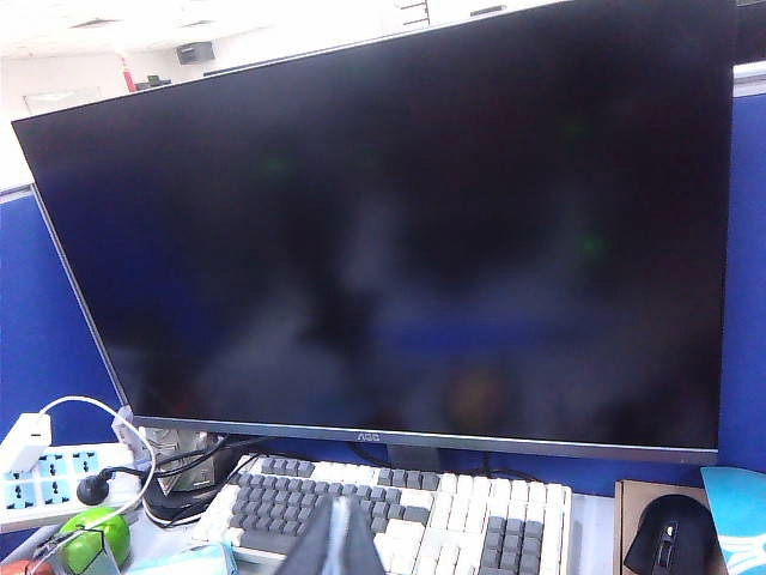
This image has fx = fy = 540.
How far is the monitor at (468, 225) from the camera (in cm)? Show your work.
Physical size ≈ 58.9 cm
Opposite edges: (53, 225), (725, 225)
Size in the image = 725 - 53 = 672 px
Distance = focal length * physical size / size in the image = 540 * 58.9 / 672 = 47.3 cm
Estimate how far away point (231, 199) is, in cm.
47.4
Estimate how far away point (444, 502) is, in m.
0.620
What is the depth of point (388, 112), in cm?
40.1
